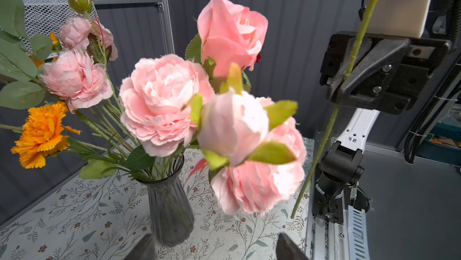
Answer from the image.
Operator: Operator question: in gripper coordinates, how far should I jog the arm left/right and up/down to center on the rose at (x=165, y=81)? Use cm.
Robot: left by 3.3 centimeters, then up by 6.6 centimeters
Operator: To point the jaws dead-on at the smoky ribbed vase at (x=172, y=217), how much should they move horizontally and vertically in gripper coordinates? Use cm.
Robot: left by 8.7 centimeters, then down by 21.7 centimeters
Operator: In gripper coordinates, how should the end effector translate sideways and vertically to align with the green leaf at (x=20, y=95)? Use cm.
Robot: left by 22.9 centimeters, then up by 3.6 centimeters
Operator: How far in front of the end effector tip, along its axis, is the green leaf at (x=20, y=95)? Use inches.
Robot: 5.9 inches
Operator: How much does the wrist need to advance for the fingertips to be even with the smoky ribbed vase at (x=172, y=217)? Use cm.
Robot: 20.4 centimeters
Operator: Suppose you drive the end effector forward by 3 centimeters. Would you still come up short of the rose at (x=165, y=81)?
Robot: yes
